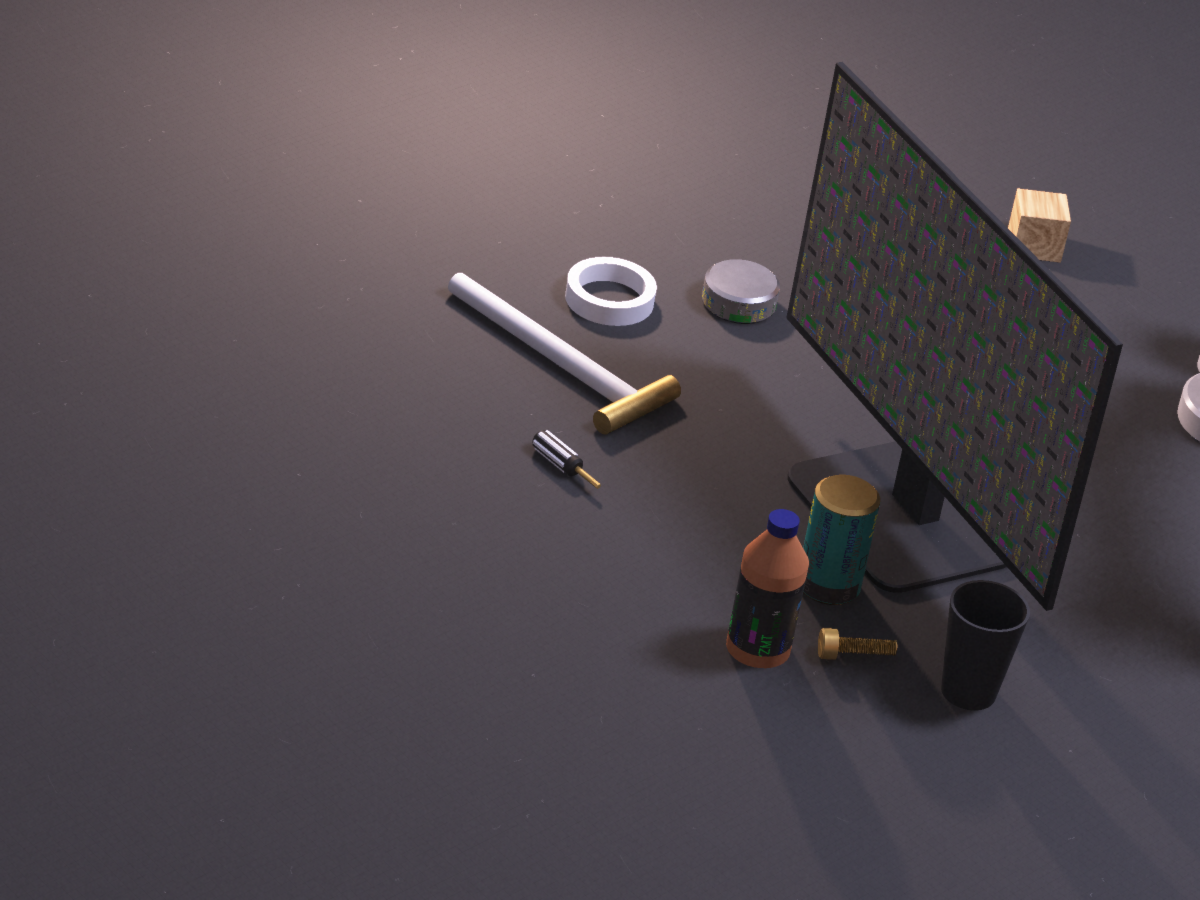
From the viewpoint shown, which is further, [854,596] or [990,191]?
[990,191]

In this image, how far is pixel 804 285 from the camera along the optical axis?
3.819 m

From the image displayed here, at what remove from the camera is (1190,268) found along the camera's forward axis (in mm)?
4208

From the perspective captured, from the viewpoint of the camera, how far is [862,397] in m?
3.754

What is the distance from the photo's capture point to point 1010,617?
3494 millimetres

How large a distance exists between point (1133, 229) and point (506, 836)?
4.497 ft

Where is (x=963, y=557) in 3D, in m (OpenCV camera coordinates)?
(0.375, 0.111, 3.684)

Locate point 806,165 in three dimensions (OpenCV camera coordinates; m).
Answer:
(0.248, -0.341, 4.281)

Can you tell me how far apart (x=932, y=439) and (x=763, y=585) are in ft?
0.976

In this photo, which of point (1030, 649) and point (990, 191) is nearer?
point (1030, 649)

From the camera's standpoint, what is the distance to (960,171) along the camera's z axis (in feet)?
14.161

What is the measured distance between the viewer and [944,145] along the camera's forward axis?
4.360 m

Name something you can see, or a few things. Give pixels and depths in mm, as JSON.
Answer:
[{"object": "cube", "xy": [1041, 222], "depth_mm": 4147}, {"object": "cup", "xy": [981, 641], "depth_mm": 3440}]

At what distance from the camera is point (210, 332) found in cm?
384.8

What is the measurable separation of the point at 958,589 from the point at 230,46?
4.349ft

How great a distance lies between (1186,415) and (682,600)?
2.248 ft

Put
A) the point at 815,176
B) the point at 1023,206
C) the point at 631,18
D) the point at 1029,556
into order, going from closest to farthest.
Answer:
the point at 1029,556 → the point at 815,176 → the point at 1023,206 → the point at 631,18

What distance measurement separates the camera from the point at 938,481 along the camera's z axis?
3649mm
